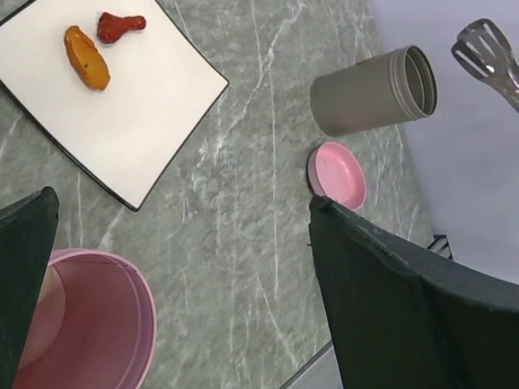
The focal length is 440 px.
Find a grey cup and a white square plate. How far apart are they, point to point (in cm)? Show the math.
Grey cup: pixel (389, 88), depth ≈ 61.0 cm
White square plate: pixel (124, 131), depth ≈ 46.7 cm
Difference in the image plane ≈ 34.9 cm
Depth difference = 61.0 - 46.7 = 14.3 cm
Straight-line distance = √(difference in the image plane² + depth difference²) = √(34.9² + 14.3²) = 37.7 cm
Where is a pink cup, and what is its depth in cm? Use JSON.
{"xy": [91, 370], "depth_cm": 31.5}
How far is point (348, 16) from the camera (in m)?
0.84
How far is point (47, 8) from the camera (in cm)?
43.1
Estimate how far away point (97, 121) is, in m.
0.45
